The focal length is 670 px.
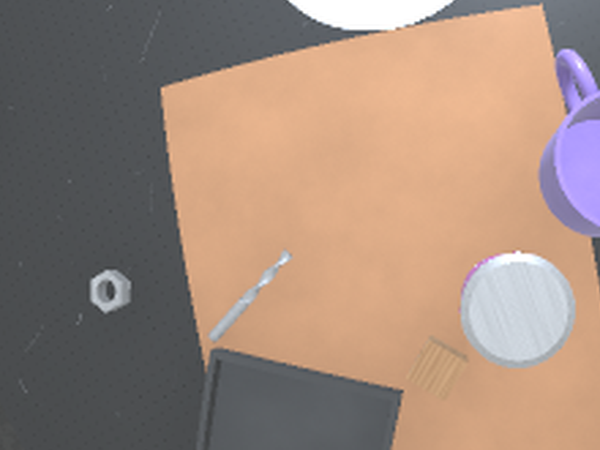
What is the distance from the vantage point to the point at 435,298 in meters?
0.423

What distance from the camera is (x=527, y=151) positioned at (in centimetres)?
41.4

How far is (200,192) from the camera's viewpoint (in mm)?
466

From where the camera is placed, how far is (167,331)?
1.537ft

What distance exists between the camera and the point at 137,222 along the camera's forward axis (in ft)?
1.569

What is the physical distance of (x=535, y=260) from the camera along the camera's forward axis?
28.4 centimetres

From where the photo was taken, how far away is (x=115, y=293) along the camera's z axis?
1.526 feet

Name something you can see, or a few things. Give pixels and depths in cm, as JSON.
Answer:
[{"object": "can", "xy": [516, 309], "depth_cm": 28.3}, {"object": "nut", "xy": [118, 290], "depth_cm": 46.5}]

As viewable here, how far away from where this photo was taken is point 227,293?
457 millimetres
